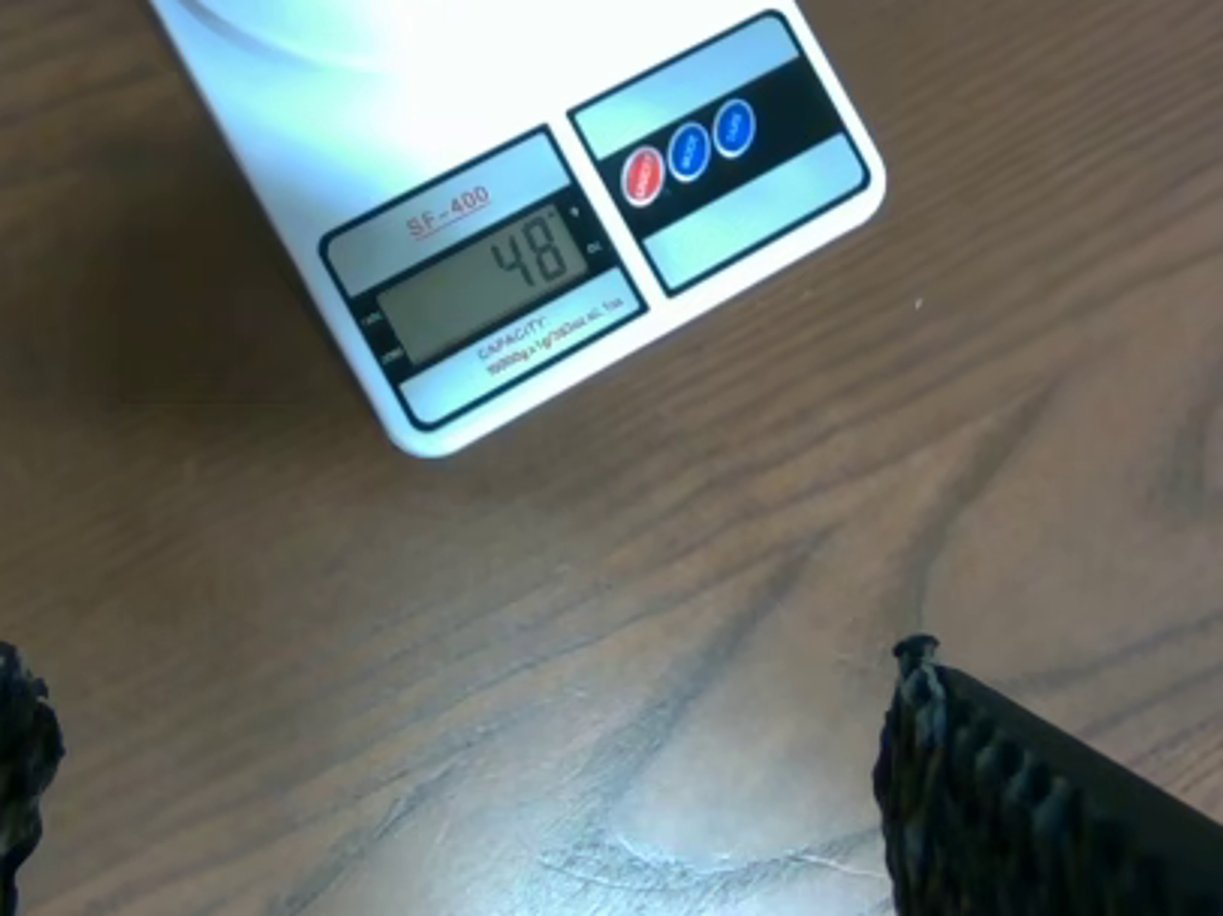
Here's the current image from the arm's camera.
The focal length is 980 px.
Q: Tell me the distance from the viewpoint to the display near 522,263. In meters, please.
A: roughly 0.249 meters
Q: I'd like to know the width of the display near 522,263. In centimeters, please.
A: roughly 2.0 centimeters
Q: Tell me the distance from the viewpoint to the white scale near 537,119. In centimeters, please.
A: roughly 25.2 centimeters
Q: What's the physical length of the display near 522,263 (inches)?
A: roughly 2.0 inches
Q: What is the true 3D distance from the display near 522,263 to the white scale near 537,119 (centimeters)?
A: roughly 3.8 centimeters
